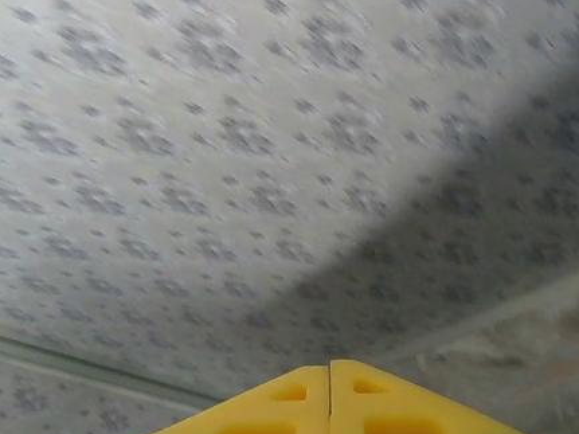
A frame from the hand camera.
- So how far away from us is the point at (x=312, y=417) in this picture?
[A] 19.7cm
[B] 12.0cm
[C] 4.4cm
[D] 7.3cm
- D
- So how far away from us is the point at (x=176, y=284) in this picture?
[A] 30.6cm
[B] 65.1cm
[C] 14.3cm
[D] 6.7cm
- B
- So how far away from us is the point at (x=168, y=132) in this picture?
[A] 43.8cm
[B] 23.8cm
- A
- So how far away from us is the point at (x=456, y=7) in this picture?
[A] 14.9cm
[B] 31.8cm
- B
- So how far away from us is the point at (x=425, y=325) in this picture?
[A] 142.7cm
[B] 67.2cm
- B
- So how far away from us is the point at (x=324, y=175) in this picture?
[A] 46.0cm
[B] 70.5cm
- A
